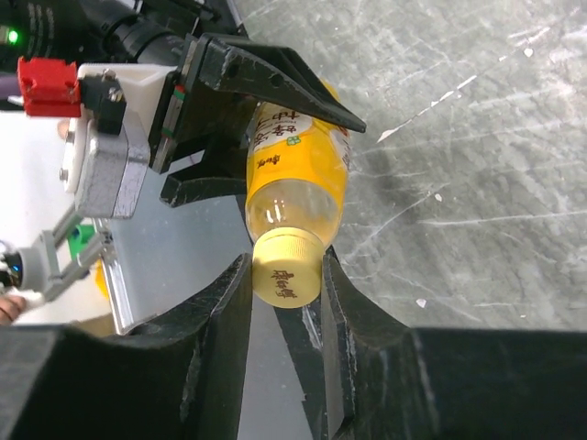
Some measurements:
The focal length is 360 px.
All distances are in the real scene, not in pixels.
Q1. Compute the norm of the vector from pixel (273, 191) to pixel (374, 121).
A1. About 251 mm

Q2. camera to pixel (231, 32) distance pls
A2. About 528 mm

Q3. Where along the depth axis is pixel (94, 296), counting from the camera?
A3. About 905 mm

